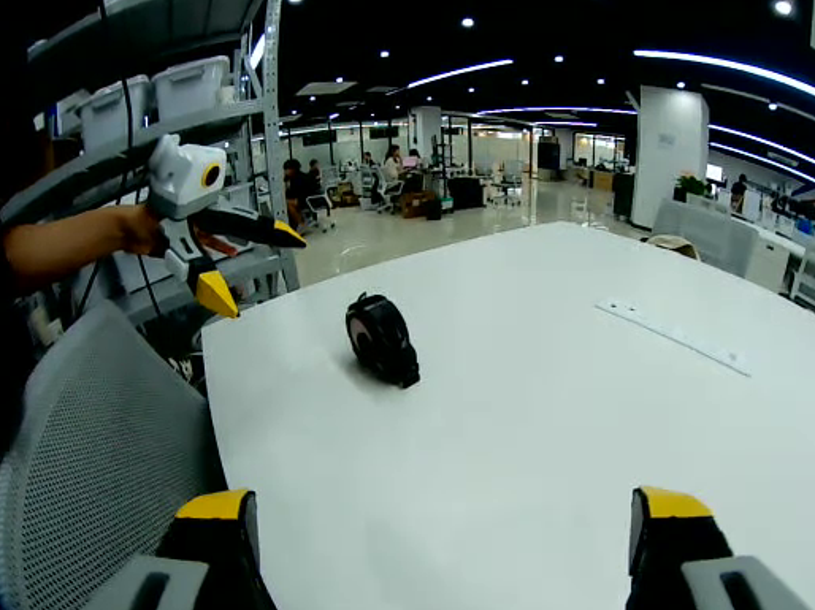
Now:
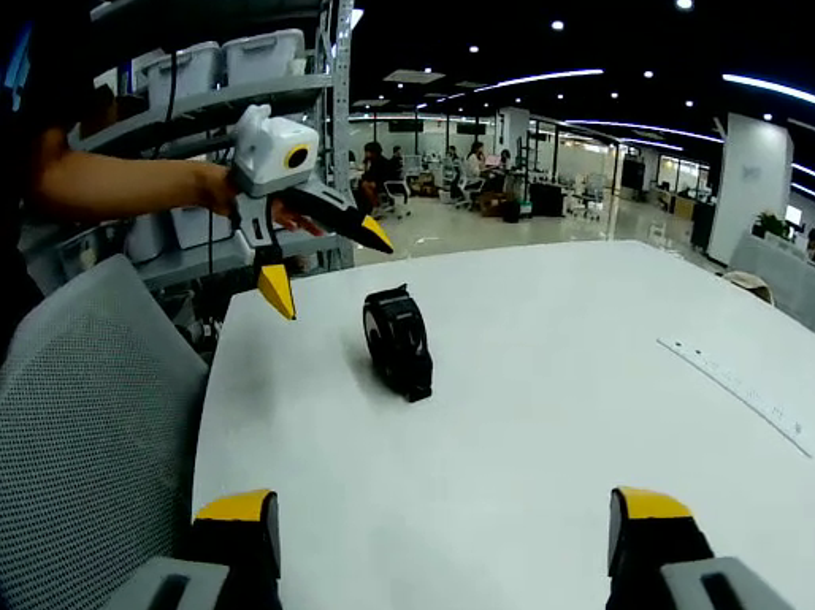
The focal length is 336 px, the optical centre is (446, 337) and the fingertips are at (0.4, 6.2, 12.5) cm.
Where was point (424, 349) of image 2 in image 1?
[407, 342]
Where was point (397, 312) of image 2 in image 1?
[382, 313]
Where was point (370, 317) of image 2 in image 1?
[356, 323]
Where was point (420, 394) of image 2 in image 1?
[411, 380]
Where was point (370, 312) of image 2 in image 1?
[356, 319]
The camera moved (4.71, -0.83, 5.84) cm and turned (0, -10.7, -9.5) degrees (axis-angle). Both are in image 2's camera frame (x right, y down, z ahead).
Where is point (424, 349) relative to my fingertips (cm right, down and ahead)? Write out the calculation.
In image 1: (407, 342)
Lens distortion: small
Without the rotation = (407, 342) rotated by (0, 10.7, 9.5) degrees = (469, 341)
Parallax in x = 469 − 424 = 45 px
Pixels from centre = 469 − 446 = 23 px
Depth = (focal length × move right − pixels from centre × move ahead) / parallax = (336 × 4.71 − 23 × 5.84) / 45 = (1582.56 − 134.32) / 45 = 1448.24 / 45 = 32.2 cm
Right of the camera = (x − centre x) × depth / focal length = (424 − 446) × 32.2 / 336 = -2.1 cm
Down from the camera = (y − centre y) × depth / focal length = (349 − 337) × 32.2 / 336 = 1.2 cm
From the fingertips = (right, down, depth) − fingertips = (-2.1, 1.2, 32.2) − (0.4, 6.2, 12.5) = (-2.5, -5.0, 19.7) cm
Would the fingertips close on that exact spot? no
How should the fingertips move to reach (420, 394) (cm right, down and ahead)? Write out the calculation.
In image 1: (411, 380)
Lens distortion: small
Without the rotation = (411, 380) rotated by (0, 10.7, 9.5) degrees = (467, 379)
Parallax in x = 467 − 420 = 47 px
Pixels from centre = 467 − 446 = 21 px
Depth = (focal length × move right − pixels from centre × move ahead) / parallax = (336 × 4.71 − 21 × 5.84) / 47 = (1582.56 − 122.64) / 47 = 1459.92 / 47 = 31.1 cm
Right of the camera = (x − centre x) × depth / focal length = (420 − 446) × 31.1 / 336 = -2.4 cm
Down from the camera = (y − centre y) × depth / focal length = (394 − 337) × 31.1 / 336 = 5.3 cm
From the fingertips = (right, down, depth) − fingertips = (-2.4, 5.3, 31.1) − (0.4, 6.2, 12.5) = (-2.8, -0.9, 18.6) cm
Would the fingertips close on that exact spot? no
